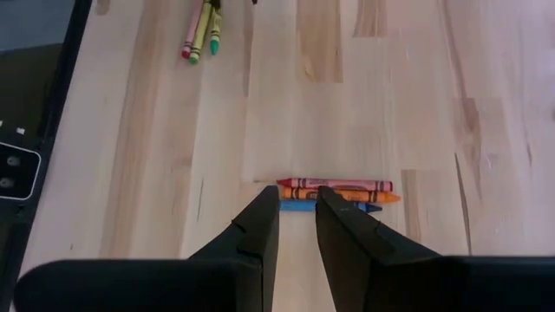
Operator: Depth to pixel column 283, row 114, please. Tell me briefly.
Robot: Roughly 25.3 cm from the viewpoint.
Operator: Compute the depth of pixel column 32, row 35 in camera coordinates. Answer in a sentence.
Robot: It's 30.9 cm away.
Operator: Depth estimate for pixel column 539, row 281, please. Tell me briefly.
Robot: Looks like 3.5 cm.
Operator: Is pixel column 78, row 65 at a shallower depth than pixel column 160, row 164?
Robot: No
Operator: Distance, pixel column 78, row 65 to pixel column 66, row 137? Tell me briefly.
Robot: roughly 8.0 cm
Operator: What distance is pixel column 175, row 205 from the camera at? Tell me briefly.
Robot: About 23.9 cm from the camera.
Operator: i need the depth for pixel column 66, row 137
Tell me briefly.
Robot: Estimated at 26.8 cm.
